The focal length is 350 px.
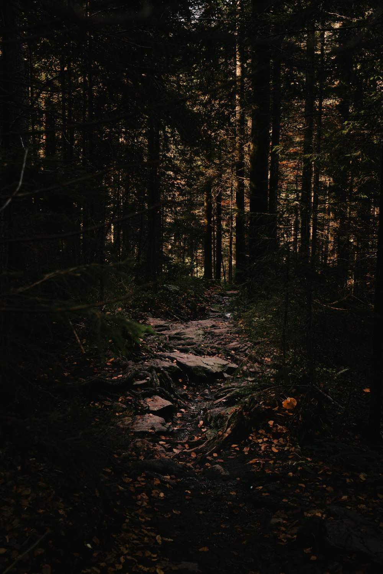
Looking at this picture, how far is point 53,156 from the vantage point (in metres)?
3.46

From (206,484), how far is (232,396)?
8.44 ft

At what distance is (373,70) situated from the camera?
5984mm

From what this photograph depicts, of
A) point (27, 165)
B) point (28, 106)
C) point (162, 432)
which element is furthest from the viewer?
point (162, 432)

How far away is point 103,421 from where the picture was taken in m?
3.83

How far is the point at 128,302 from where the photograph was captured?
39.2 feet

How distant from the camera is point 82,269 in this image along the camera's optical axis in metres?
2.21

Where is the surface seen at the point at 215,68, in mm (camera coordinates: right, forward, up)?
(384, 5512, 3459)

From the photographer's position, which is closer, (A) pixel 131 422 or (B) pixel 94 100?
(A) pixel 131 422

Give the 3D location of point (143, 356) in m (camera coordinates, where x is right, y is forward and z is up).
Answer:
(-1.23, 9.01, -1.79)

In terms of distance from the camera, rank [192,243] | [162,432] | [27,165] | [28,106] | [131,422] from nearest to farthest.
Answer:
[27,165], [28,106], [131,422], [162,432], [192,243]

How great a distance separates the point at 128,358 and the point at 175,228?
16091mm

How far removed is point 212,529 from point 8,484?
2.45 m

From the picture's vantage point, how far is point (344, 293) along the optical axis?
650 centimetres

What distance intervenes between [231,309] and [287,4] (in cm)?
639

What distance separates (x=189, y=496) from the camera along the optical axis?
194 inches

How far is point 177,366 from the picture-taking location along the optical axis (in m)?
9.09

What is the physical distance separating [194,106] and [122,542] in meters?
11.6

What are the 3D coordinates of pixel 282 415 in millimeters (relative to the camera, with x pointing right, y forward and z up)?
(1658, 6332, -2333)

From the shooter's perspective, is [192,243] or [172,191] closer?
[172,191]

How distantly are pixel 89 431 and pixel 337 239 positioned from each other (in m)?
8.60

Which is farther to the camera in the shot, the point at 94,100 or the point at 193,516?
the point at 94,100

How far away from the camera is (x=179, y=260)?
88.7ft
